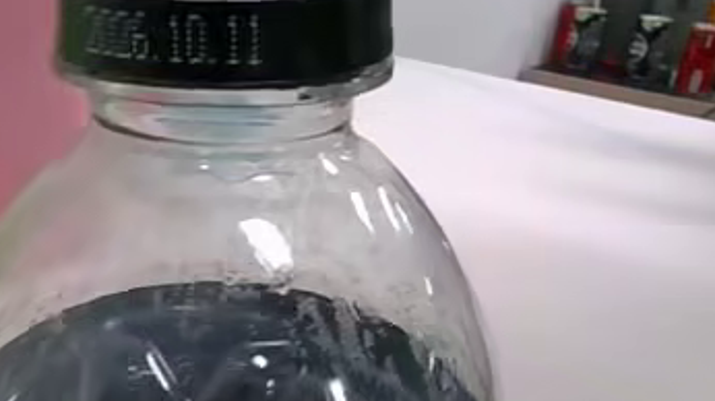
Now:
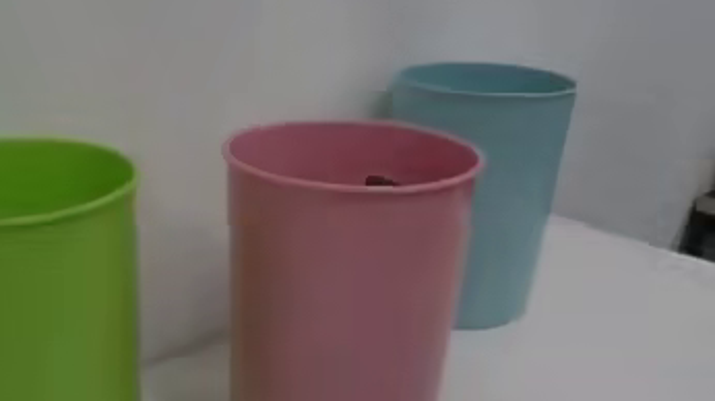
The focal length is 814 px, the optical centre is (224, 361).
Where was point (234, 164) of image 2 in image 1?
out of view
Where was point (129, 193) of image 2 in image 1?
out of view
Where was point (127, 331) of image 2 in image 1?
out of view
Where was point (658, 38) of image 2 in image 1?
out of view
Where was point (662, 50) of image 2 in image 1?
out of view
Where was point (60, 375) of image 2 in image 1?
out of view
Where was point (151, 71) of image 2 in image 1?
out of view
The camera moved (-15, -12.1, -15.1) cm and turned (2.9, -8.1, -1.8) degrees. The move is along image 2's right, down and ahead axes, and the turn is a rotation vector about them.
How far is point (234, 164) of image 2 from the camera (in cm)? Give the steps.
Same point in image 1: out of view, so can't triangulate
Estimated depth ≈ 49.6 cm
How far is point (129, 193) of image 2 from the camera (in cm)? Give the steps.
Same point in image 1: out of view, so can't triangulate
Estimated depth ≈ 45.2 cm
